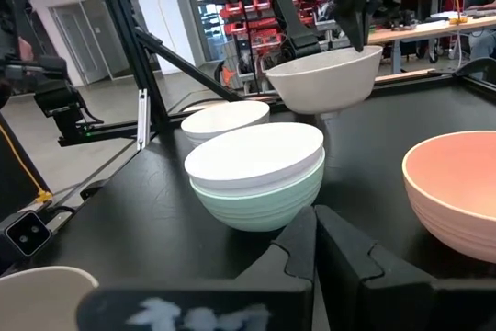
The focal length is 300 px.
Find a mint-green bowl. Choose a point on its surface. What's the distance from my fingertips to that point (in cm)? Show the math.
Where the fingertips would meet: pixel (313, 217), depth ≈ 10.9 cm
Mint-green bowl: pixel (263, 211), depth ≈ 27.3 cm
Forward = object depth - fingertip depth = 27.3 - 10.9 = 16.4 cm
Right of the fingertips ≈ -3.0 cm
Down from the fingertips ≈ 2.3 cm
Distance = sqrt(forward^2 + right^2 + down^2) = sqrt(16.4^2 + (-3.0)^2 + 2.3^2) = 16.8 cm
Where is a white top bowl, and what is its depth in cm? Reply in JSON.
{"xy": [259, 154], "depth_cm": 36.2}
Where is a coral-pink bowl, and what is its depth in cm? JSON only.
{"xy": [491, 178], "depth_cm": 29.9}
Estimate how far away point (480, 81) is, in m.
0.614
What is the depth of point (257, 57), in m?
2.299
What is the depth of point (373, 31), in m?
2.404
